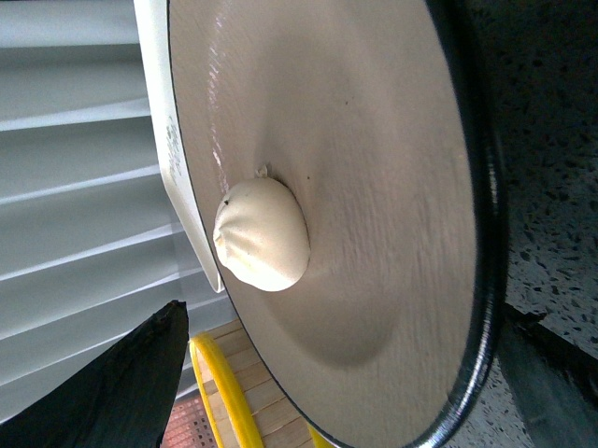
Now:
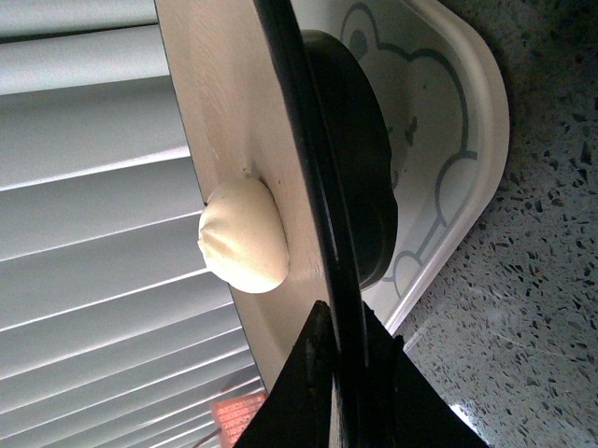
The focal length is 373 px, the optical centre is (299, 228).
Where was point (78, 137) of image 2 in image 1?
[4, 94]
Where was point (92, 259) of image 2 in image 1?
[14, 229]
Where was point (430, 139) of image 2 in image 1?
out of view
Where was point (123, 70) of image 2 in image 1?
[43, 34]
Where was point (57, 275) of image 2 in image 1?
out of view
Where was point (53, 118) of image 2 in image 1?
out of view
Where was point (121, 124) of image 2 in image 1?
[43, 86]
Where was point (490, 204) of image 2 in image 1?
out of view
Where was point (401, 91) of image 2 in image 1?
out of view
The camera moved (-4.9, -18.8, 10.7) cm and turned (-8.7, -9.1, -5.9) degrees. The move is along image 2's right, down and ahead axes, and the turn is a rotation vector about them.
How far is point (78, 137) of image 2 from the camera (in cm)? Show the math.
Match in image 1: (4, 94)
Lens distortion: small
Corrected for the turn = (4, 94) rotated by (8.7, 9.1, 5.9) degrees = (91, 17)
Parallax in y = 17 - 137 = -120 px
Pixels from centre = 17 - 228 = -211 px
Depth = (focal length · move down - pixels from centre · move ahead) / parallax = (373 · (-18.8) - (-211) · 10.7) / (-120) = (-7012.4 - (-2257.7)) / (-120) = -4754.7 / (-120) = 39.6 cm
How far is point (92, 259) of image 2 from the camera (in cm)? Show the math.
Match in image 1: (14, 229)
Lens distortion: small
Corrected for the turn = (14, 229) rotated by (8.7, 9.1, 5.9) degrees = (99, 150)
Parallax in y = 150 - 259 = -109 px
Pixels from centre = 150 - 228 = -78 px
Depth = (focal length · move down - pixels from centre · move ahead) / parallax = (373 · (-18.8) - (-78) · 10.7) / (-109) = (-7012.4 - (-834.6)) / (-109) = -6177.8 / (-109) = 56.7 cm
